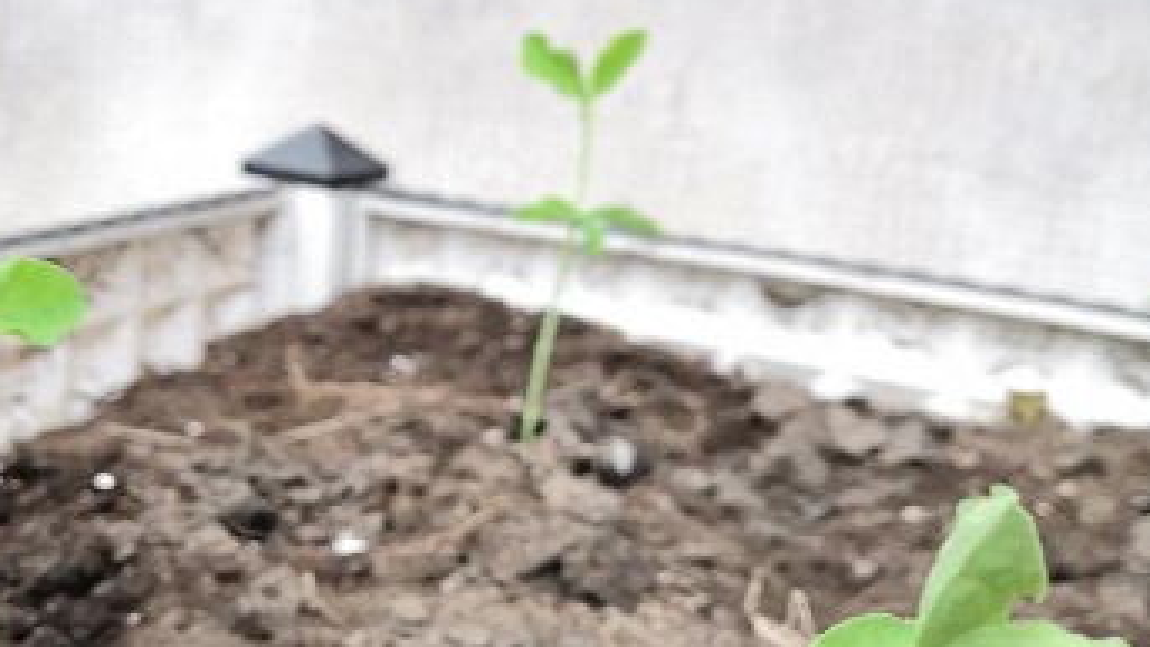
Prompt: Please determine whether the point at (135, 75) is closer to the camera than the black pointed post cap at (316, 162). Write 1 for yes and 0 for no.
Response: 0

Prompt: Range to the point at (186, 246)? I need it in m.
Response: 0.688 m

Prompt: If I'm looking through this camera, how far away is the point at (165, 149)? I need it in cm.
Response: 91.4 cm

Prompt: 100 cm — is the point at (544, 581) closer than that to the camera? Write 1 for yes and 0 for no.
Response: 1

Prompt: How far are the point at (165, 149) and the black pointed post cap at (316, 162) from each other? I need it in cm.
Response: 20.1 cm

